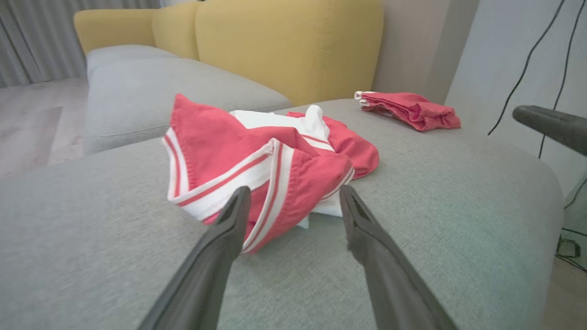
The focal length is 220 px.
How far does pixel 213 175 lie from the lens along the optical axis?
170 mm

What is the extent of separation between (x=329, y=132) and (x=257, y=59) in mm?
808

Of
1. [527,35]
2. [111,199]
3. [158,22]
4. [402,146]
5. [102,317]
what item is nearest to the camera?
[102,317]

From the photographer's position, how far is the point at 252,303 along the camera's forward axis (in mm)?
144

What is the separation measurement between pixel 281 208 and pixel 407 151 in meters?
0.256

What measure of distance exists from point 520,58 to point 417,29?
0.323 m

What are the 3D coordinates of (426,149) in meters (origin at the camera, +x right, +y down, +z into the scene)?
(0.206, -0.039, 0.344)

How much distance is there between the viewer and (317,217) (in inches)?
8.11

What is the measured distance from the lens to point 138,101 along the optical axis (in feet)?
1.809

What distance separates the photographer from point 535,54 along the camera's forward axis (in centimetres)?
61.4

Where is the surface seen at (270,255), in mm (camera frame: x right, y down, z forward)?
(-18, 62, 172)

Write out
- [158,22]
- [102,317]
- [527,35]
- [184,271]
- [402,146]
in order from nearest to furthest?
[184,271], [102,317], [402,146], [527,35], [158,22]

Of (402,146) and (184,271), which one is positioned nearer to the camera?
(184,271)

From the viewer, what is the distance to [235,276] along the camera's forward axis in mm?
157

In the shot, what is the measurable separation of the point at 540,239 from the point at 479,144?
0.220m

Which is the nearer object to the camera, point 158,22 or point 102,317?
point 102,317

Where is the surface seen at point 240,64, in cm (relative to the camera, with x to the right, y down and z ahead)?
(-25.6, -52.7, 106.2)

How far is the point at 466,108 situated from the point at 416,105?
612 mm

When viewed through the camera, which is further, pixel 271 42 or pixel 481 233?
pixel 271 42

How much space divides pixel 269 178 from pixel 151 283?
10.6 centimetres

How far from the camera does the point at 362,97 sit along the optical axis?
0.467m

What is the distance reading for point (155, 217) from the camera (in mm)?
194

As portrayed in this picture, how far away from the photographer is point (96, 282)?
144 mm
